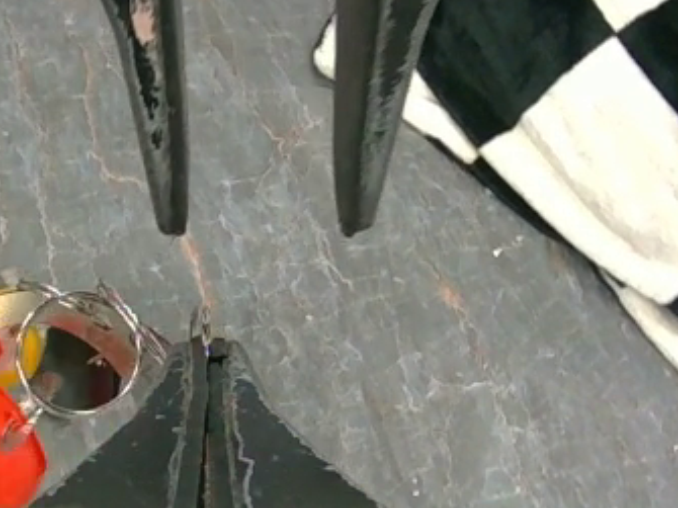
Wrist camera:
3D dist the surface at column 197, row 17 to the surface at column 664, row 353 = 15.9 in
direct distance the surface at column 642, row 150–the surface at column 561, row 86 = 2.5 in
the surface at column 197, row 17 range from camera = 23.4 in
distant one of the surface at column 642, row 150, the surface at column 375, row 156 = the surface at column 642, row 150
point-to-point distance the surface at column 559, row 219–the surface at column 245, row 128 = 8.8 in
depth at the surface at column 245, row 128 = 22.7 in
